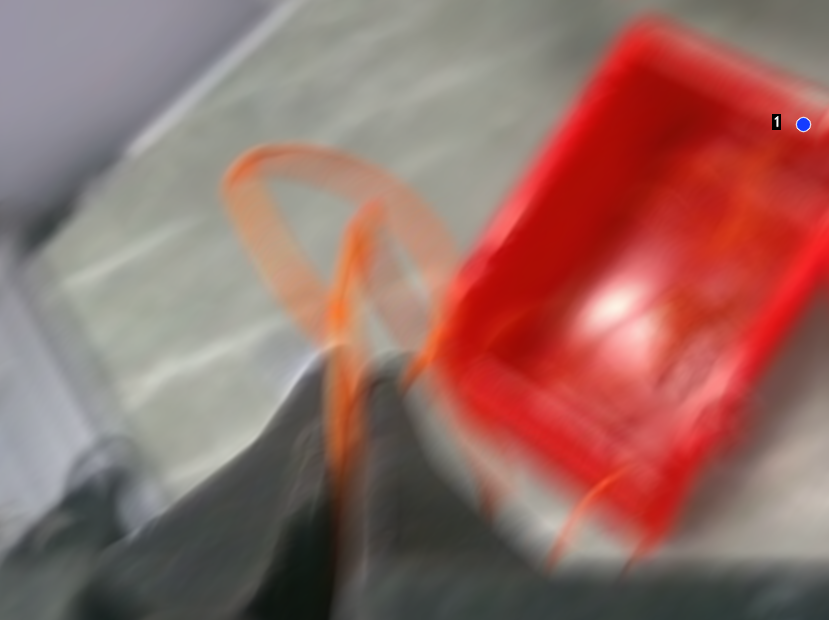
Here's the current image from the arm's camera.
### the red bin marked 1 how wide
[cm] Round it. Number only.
12

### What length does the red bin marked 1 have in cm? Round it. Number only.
18

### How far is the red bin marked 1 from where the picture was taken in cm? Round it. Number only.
41

